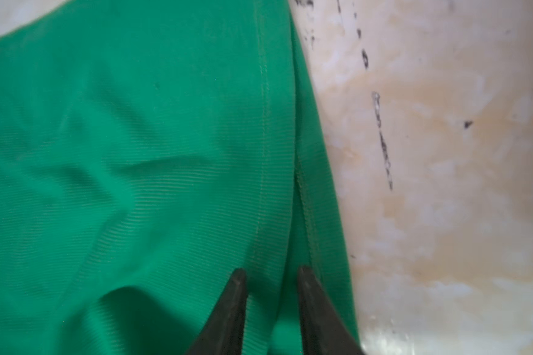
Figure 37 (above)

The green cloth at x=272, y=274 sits 96 millimeters from the camera.
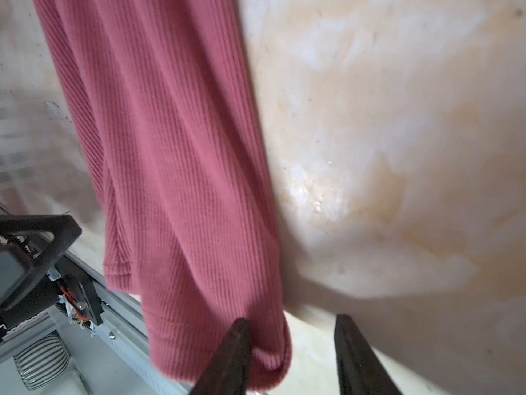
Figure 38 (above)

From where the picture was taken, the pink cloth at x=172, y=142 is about 97 millimeters away.
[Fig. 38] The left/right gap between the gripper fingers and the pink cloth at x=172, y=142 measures 46 millimeters left.
